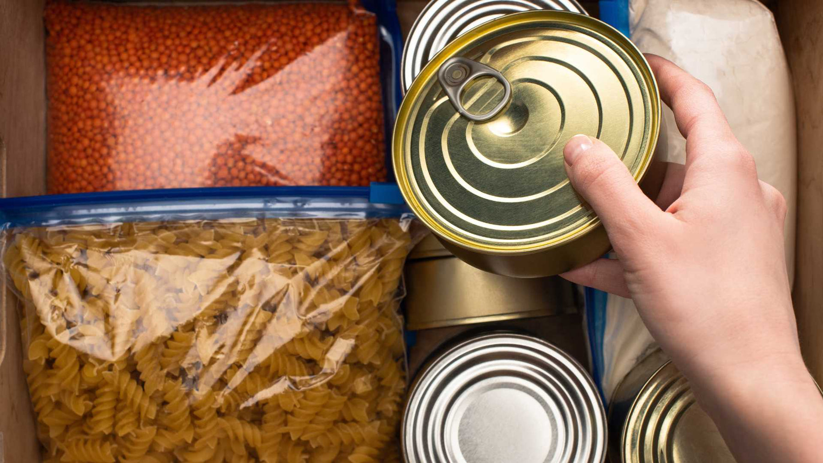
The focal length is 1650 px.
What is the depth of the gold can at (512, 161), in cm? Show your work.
Endpoints: (392, 143), (656, 143)
True size: about 9.2 cm
Size in the image = 656 - 392 = 264 px
Distance = focal length * true size / size in the image = 1650 * 9.2 / 264 = 57.5 cm
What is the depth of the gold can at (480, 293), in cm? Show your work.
Endpoints: (405, 308), (573, 290)
True size: about 6.7 cm
Size in the image = sqrt((573 - 405)^2 + (308 - 290)^2) = 169 px
Distance = focal length * true size / size in the image = 1650 * 6.7 / 169 = 65.4 cm
